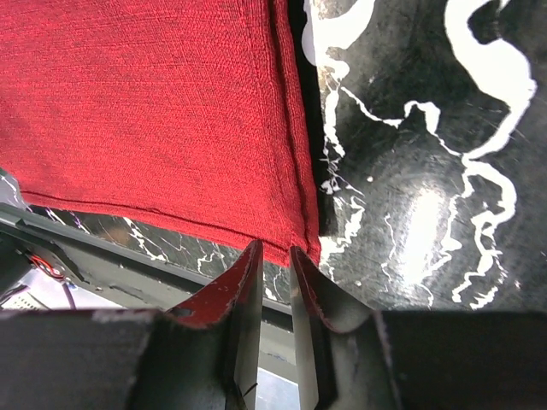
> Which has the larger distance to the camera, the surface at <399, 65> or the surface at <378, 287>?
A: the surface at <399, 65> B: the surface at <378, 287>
B
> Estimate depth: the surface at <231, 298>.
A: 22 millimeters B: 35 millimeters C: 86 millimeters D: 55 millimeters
C
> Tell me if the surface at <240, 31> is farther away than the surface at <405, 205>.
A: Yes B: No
B
